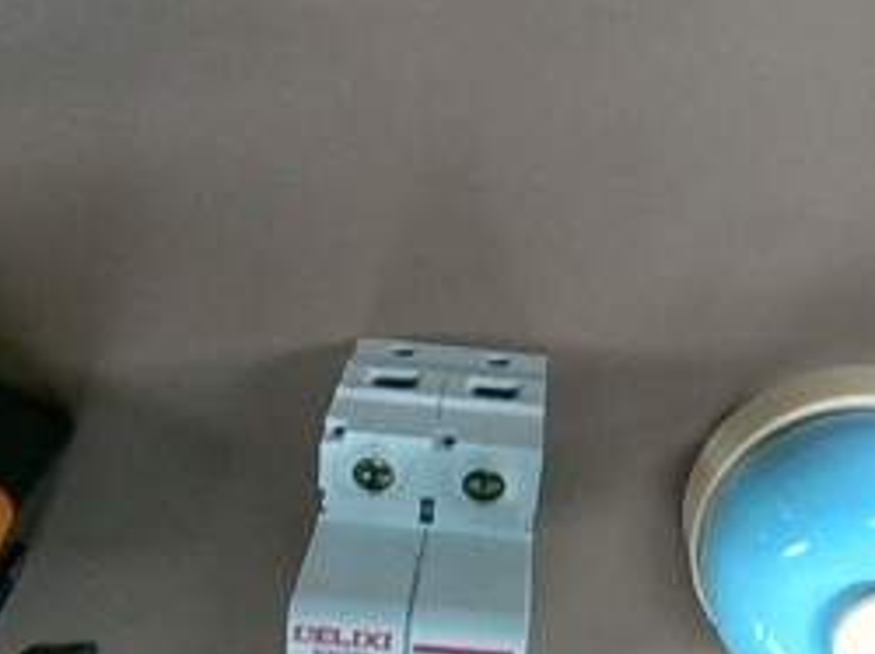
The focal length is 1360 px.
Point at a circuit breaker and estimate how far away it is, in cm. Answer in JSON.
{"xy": [414, 599], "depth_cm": 20.3}
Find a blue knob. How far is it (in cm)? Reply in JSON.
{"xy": [859, 550], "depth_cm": 22.7}
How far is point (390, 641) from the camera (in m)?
0.199
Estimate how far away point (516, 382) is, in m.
0.241
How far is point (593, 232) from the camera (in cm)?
25.0
